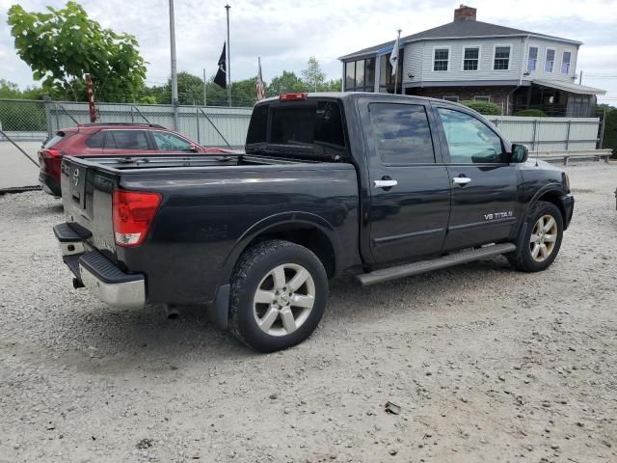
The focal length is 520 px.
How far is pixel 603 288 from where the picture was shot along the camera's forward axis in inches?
211

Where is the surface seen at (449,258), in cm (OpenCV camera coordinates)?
(134, 26, 489)

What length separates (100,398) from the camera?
3205mm

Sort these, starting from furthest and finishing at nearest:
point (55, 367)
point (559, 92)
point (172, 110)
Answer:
point (559, 92) → point (172, 110) → point (55, 367)

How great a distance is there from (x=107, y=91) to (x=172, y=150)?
16.7ft

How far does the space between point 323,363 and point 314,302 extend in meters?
0.46

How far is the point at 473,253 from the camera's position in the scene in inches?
203

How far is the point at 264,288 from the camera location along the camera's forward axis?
3748 mm

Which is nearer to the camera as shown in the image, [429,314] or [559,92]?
[429,314]

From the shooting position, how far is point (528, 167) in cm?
557

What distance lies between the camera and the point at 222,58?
22781 mm

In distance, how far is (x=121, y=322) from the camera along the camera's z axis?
14.5 ft

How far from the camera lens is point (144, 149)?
10.1 meters

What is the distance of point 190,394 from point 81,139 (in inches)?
296

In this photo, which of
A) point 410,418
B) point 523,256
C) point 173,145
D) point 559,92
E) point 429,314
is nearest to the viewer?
point 410,418

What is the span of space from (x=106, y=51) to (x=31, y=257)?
8.19m

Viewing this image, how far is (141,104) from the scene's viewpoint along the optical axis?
1445 centimetres

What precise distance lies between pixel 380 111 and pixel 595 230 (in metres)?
5.81

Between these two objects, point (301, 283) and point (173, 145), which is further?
point (173, 145)

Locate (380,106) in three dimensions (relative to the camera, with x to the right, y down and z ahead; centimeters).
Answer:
(61, -107, 440)

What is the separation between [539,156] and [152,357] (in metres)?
20.6

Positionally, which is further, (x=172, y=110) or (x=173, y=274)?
(x=172, y=110)

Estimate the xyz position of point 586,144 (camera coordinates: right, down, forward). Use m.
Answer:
(13.93, -4.37, 25.80)
